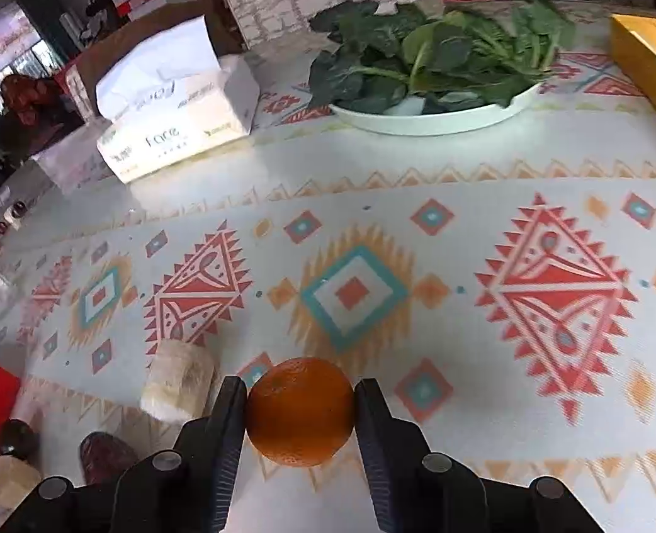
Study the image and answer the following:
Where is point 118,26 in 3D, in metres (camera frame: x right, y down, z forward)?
(-1.438, -1.751, 2.071)

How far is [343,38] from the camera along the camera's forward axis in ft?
0.869

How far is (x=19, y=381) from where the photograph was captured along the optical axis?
8.43 inches

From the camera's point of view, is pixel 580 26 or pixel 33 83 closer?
pixel 580 26

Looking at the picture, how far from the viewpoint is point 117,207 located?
1.049 feet

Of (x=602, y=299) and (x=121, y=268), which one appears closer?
(x=602, y=299)

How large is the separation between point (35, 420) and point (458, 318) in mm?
261

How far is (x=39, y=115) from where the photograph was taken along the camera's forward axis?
103.38 inches

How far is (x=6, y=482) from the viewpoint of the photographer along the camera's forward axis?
0.433ft

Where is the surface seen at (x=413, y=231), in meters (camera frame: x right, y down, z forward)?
(0.042, -0.017, 0.187)

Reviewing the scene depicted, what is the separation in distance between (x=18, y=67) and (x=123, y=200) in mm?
6619

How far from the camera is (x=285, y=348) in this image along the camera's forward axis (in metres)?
0.167

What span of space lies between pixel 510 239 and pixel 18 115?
12.929ft

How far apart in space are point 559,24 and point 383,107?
13.7 cm

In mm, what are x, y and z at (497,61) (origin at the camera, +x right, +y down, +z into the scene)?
(100, -119, 187)

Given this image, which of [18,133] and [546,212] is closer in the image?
[546,212]

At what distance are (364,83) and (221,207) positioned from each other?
0.128 m

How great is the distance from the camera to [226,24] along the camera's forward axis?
2.343ft

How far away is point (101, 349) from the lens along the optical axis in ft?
0.677

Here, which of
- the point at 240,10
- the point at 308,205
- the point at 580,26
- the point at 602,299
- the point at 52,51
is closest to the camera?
the point at 602,299

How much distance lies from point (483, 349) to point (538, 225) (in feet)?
0.231

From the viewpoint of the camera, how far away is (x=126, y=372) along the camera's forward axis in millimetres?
188

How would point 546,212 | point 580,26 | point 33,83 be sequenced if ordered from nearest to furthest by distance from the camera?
point 546,212
point 580,26
point 33,83
